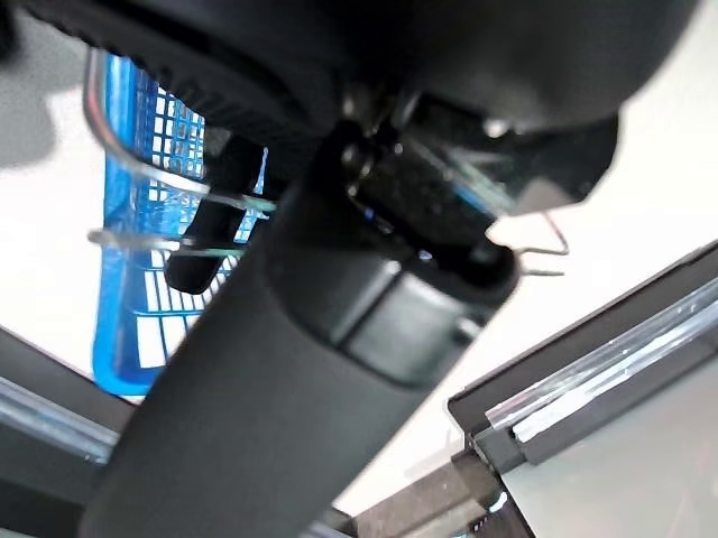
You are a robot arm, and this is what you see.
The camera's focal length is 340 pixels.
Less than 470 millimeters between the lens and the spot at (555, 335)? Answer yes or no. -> no
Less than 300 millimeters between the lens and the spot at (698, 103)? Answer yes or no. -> no
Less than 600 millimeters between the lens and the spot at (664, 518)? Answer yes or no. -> no
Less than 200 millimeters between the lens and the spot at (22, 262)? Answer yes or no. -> no
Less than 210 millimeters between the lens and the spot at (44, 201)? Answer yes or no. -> no
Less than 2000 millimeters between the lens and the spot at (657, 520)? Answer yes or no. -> yes
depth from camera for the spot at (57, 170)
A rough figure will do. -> 459 millimeters
